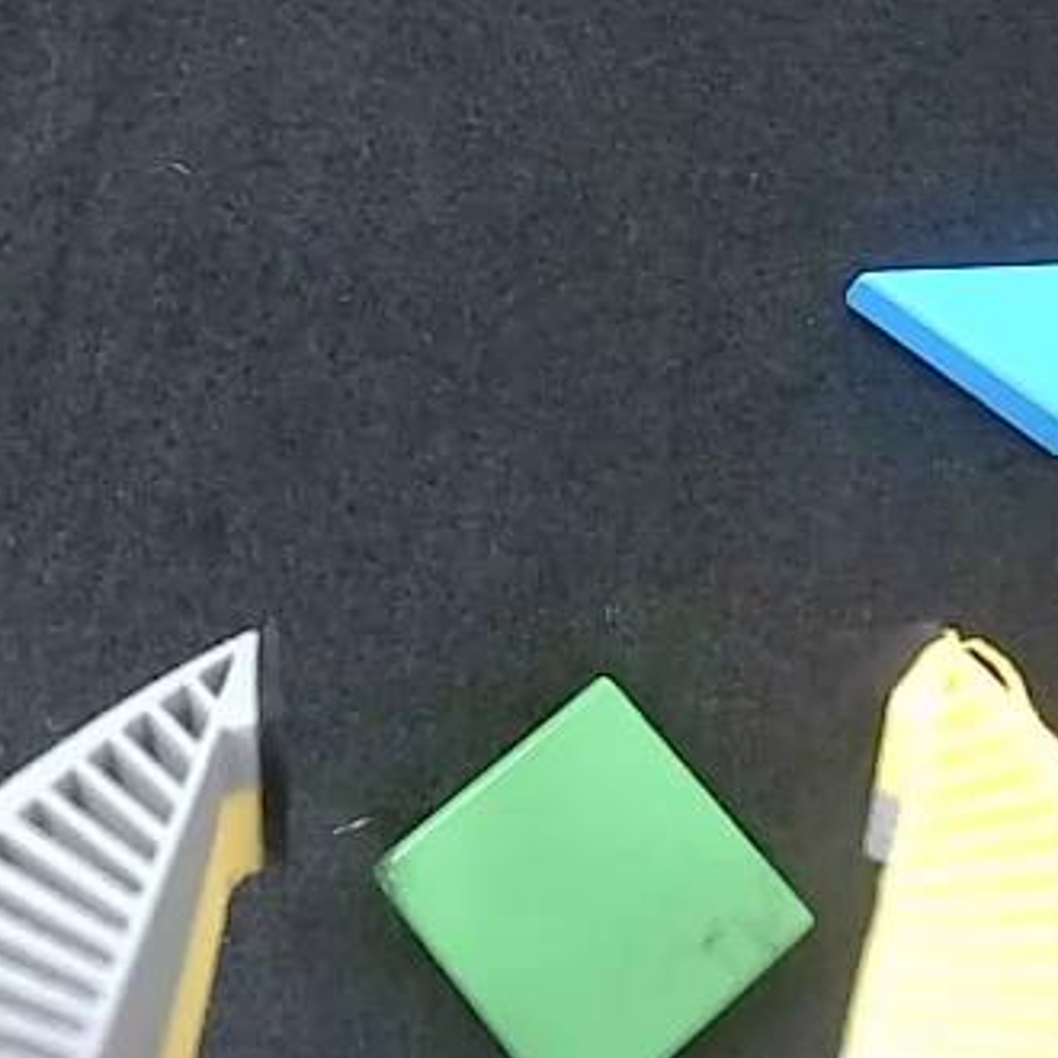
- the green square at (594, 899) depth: 16.1 centimeters
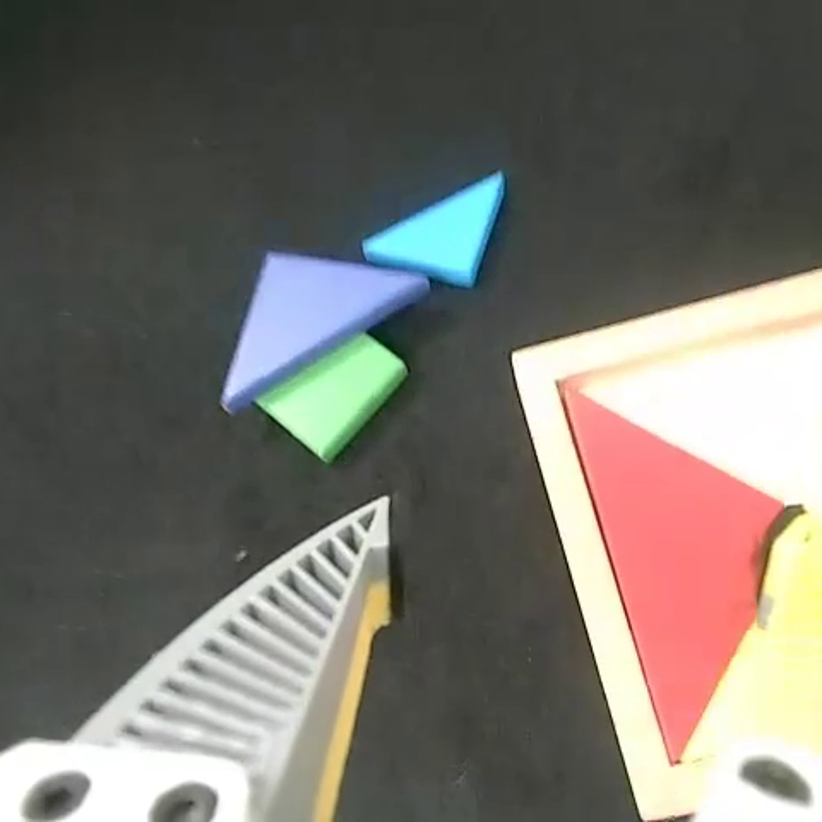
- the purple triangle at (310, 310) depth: 21.2 centimeters
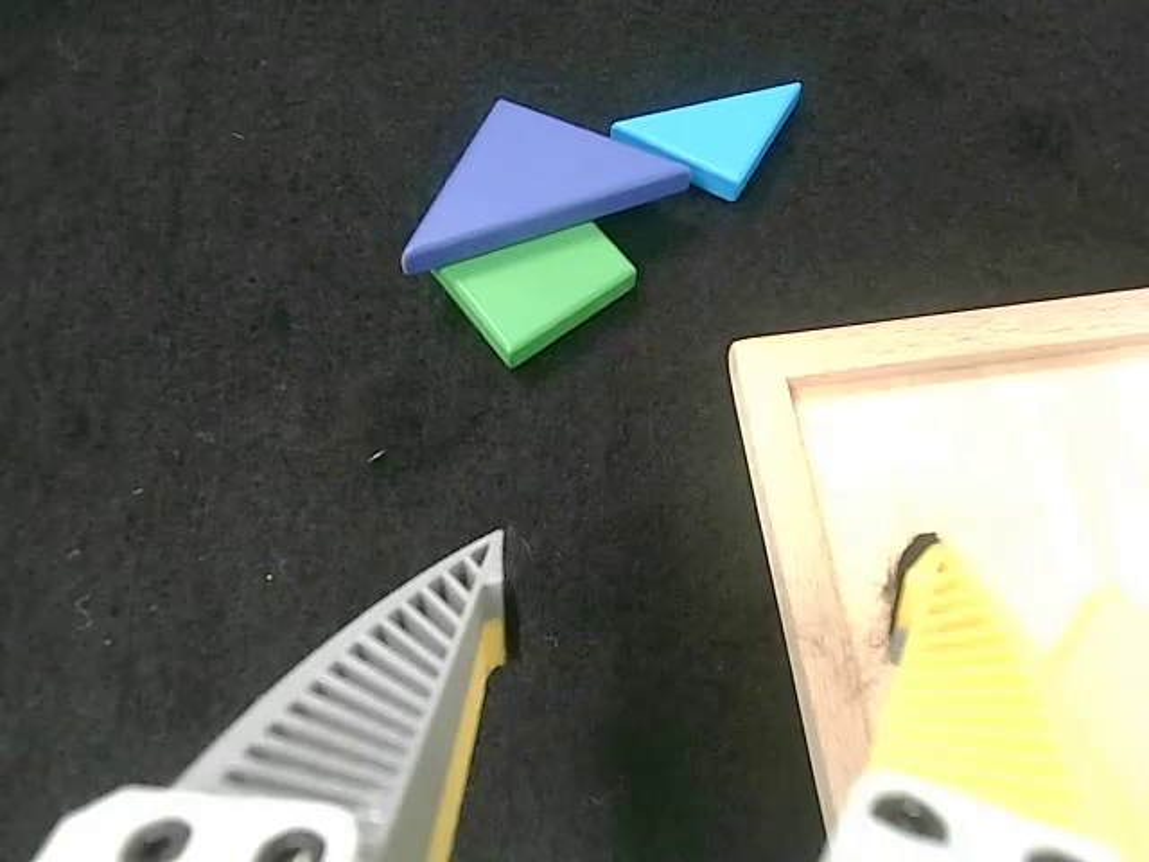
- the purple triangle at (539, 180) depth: 17.5 centimeters
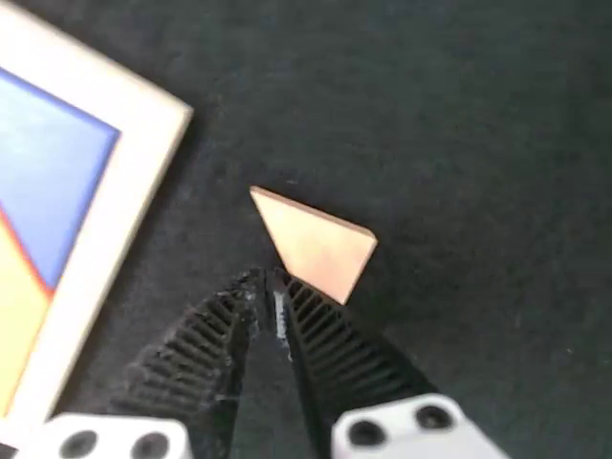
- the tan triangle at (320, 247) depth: 11.5 centimeters
